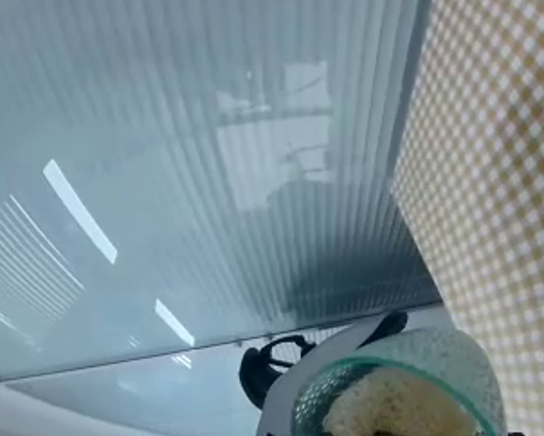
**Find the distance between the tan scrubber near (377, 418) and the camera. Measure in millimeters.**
79 millimeters

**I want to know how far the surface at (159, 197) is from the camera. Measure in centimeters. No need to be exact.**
50 centimeters

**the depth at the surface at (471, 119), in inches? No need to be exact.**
10 inches

